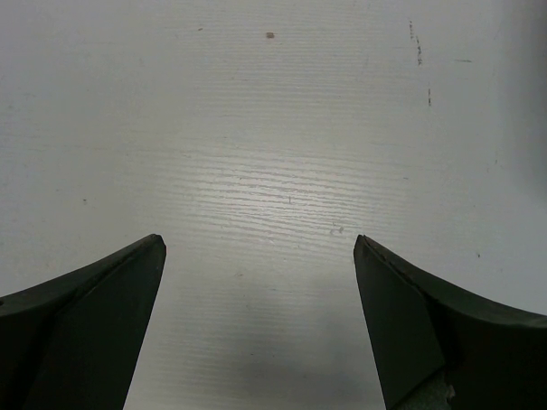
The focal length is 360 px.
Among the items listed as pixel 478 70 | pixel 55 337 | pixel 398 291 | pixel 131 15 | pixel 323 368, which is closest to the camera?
pixel 55 337

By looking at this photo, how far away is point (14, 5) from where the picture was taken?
0.293m

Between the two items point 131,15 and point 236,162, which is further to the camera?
point 131,15

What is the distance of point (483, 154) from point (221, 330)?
21.5 centimetres

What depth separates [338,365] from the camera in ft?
0.747

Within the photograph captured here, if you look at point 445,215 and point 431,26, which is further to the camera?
point 431,26

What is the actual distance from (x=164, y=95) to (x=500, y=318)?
0.852 ft

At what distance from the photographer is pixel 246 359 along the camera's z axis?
0.764ft

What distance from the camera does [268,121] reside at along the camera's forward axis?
0.847 ft

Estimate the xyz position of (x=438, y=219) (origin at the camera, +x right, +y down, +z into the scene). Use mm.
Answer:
(111, 10, 237)

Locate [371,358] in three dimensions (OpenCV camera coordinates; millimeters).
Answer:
(63, 99, 227)

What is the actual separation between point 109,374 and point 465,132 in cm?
25.2

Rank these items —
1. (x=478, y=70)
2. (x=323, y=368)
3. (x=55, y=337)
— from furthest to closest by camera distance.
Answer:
1. (x=478, y=70)
2. (x=323, y=368)
3. (x=55, y=337)

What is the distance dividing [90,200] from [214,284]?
11.2 centimetres

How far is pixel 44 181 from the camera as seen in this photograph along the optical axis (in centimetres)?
26.5

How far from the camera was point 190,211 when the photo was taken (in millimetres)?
252

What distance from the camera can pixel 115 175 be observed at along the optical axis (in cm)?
26.1

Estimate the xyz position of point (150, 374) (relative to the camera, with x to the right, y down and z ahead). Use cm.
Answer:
(-8.3, 11.4, 23.6)

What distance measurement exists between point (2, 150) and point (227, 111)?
179mm

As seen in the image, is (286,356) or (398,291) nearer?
(398,291)

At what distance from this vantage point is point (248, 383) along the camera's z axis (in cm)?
23.1

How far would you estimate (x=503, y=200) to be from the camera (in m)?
0.235

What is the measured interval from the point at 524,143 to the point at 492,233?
0.222 ft
